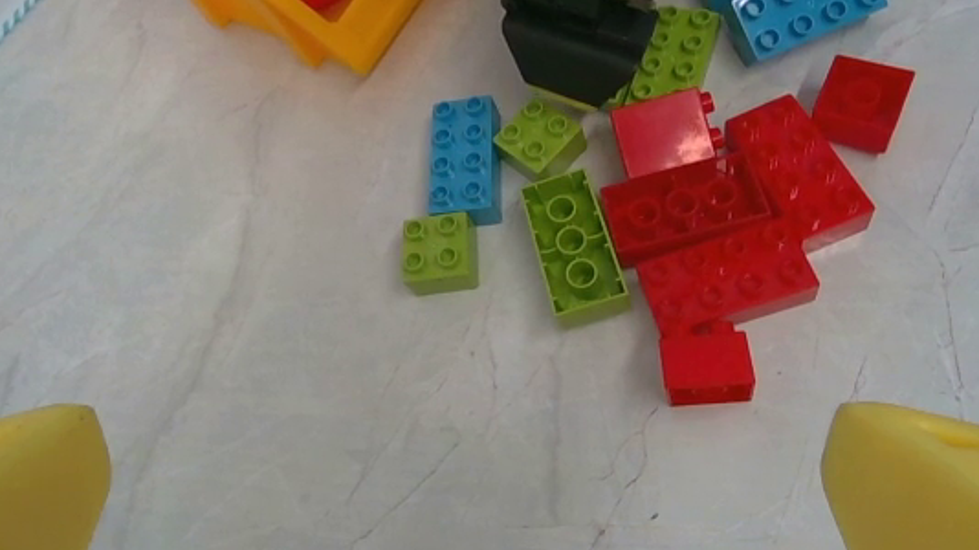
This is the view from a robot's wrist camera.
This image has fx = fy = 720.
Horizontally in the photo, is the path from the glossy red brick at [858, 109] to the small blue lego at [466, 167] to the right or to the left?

left

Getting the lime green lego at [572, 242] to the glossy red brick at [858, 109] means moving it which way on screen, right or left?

right

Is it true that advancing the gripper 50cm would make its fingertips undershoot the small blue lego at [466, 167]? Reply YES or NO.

NO

